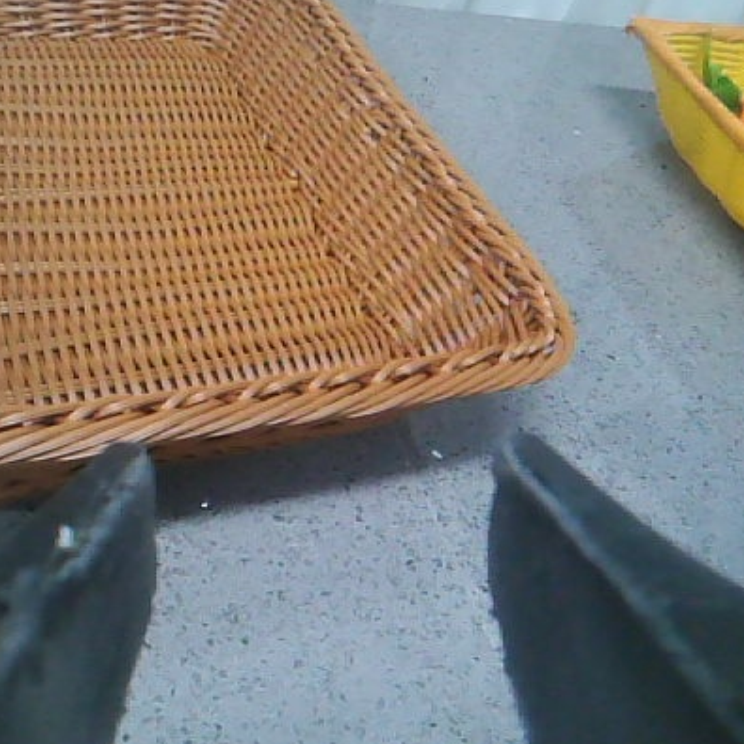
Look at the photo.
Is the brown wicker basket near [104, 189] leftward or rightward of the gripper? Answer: left
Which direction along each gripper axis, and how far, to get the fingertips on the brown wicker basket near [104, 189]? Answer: left 8.9 cm, down 3.1 cm, forward 29.5 cm
